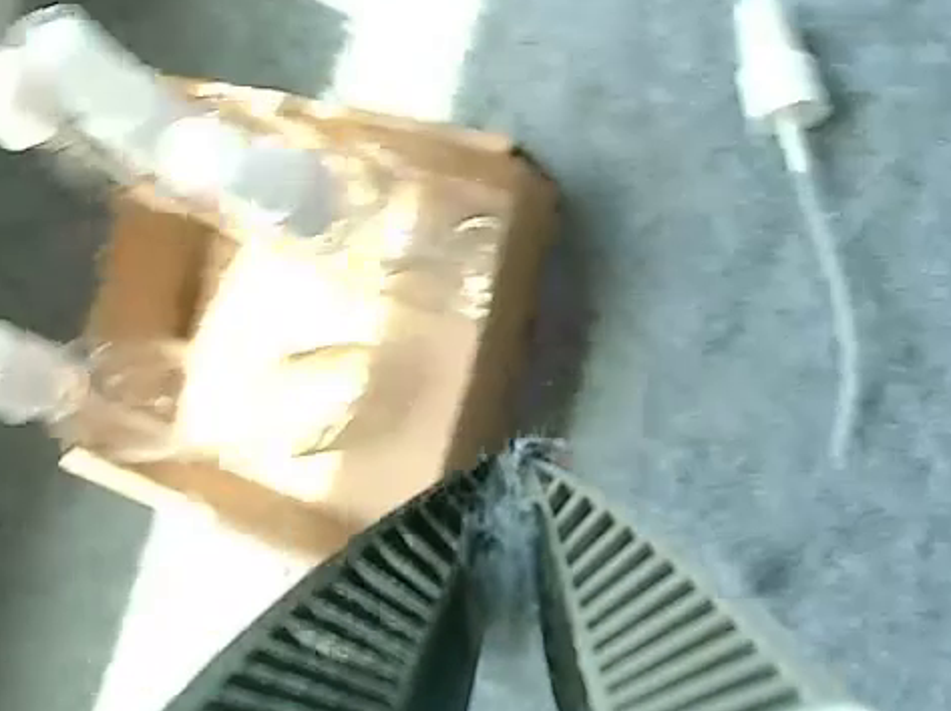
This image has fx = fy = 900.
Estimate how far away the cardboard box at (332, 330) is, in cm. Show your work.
Physical size ~ 16.1 cm
Edge pixels: (103, 283), (520, 370)
Apparent size = sqrt((520 - 103)**2 + (370 - 283)**2) = 426 px
Depth = focal length * physical size / apparent size = 900 * 16.1 / 426 = 34.0 cm
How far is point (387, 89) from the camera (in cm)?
34.2
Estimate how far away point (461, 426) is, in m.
0.28
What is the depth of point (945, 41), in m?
0.27
